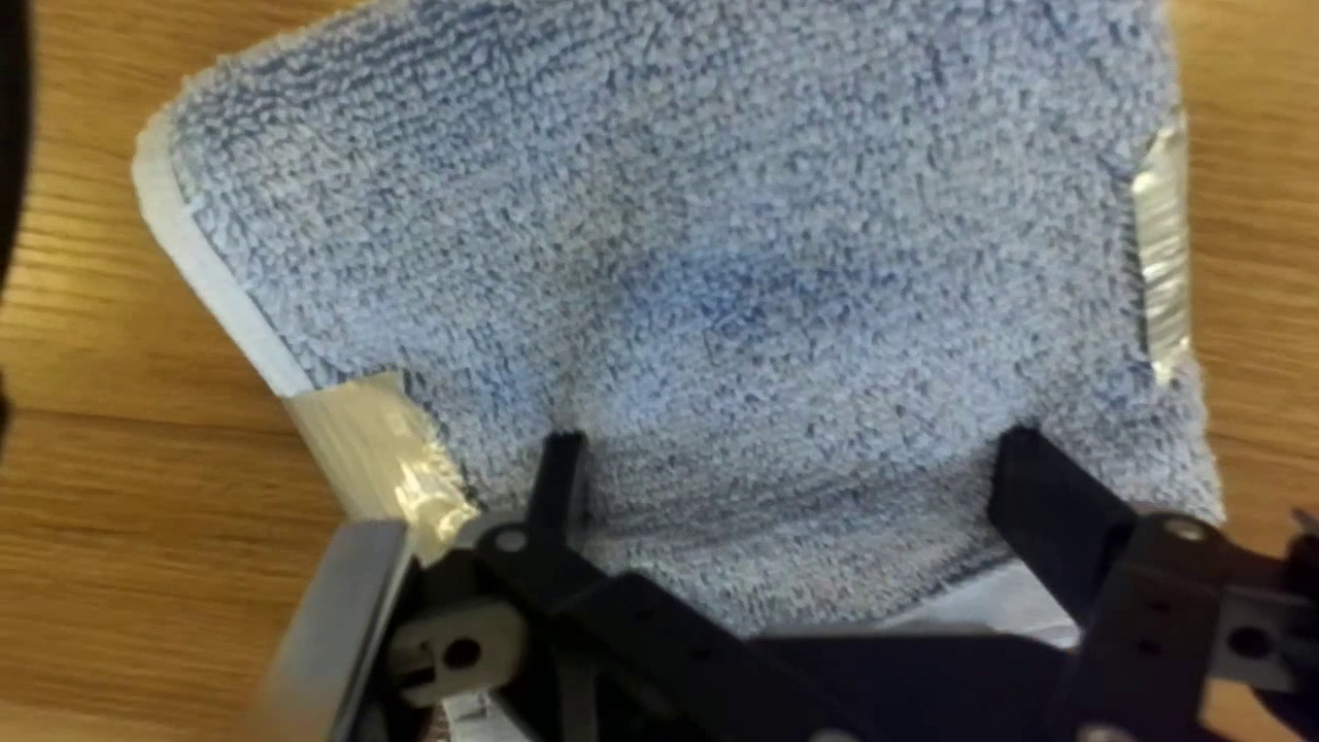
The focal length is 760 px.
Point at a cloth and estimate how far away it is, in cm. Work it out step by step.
Position in the image: (716, 230)
Edge pixels: (217, 316), (1143, 316)
Size in pixels = 1143 - 217 = 926 px
Actual size ≈ 18.2 cm
Depth = focal length × actual size / size in pixels = 760 × 18.2 / 926 = 14.9 cm
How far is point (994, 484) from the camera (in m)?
0.16
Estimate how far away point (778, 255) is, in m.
0.14
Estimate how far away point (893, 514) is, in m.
0.16
